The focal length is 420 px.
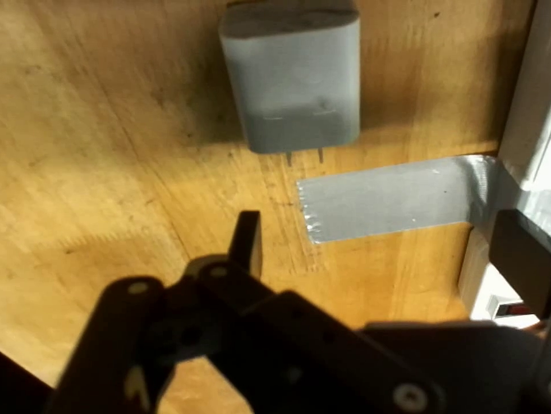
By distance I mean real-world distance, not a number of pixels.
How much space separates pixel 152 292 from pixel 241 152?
95 millimetres

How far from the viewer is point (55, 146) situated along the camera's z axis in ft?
0.601

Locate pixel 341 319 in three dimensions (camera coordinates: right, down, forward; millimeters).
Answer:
(46, 77, 287)

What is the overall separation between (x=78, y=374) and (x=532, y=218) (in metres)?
0.182

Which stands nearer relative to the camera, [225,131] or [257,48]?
[257,48]

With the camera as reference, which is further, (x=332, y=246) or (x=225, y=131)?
(x=332, y=246)

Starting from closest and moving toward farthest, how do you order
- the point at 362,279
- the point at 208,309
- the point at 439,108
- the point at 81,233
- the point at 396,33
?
the point at 208,309
the point at 396,33
the point at 439,108
the point at 81,233
the point at 362,279

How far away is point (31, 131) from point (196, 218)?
0.077m

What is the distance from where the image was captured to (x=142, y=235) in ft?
0.731

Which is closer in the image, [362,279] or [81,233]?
[81,233]

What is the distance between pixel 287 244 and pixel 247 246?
103 millimetres

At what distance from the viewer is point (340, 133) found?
5.74 inches

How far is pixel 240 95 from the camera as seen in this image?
0.455 ft

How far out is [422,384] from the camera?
2.59 inches

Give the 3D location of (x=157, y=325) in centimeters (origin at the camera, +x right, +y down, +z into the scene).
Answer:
(-2.7, 2.7, 9.8)

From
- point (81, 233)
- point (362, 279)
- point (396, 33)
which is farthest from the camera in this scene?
point (362, 279)

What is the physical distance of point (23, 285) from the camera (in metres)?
0.251

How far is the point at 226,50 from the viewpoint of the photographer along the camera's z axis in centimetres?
12.9

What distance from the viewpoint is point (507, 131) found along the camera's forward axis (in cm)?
17.3

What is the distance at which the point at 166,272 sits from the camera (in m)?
0.246

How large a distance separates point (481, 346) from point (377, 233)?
5.57 inches

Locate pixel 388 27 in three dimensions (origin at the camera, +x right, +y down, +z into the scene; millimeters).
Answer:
(40, -64, 147)

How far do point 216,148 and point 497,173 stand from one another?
0.421ft
